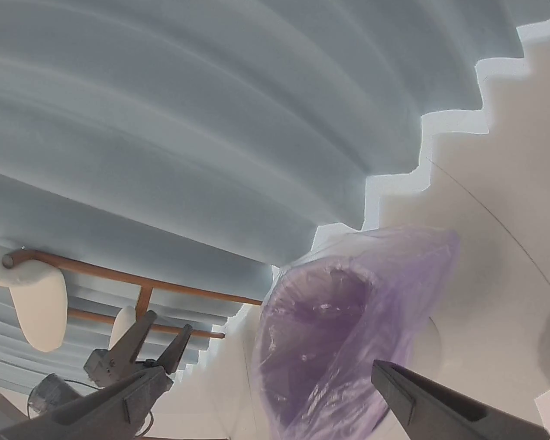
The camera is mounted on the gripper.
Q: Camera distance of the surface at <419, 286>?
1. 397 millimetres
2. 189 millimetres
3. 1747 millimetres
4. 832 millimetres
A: 2
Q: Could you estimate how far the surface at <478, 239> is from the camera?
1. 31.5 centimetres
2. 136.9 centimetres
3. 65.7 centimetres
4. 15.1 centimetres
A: 1
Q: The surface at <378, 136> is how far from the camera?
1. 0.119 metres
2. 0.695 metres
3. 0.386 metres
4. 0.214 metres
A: 3
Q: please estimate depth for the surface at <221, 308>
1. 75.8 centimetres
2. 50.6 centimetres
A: 1
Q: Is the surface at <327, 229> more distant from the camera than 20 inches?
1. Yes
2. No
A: 1
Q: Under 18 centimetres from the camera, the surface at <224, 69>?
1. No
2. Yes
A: 1
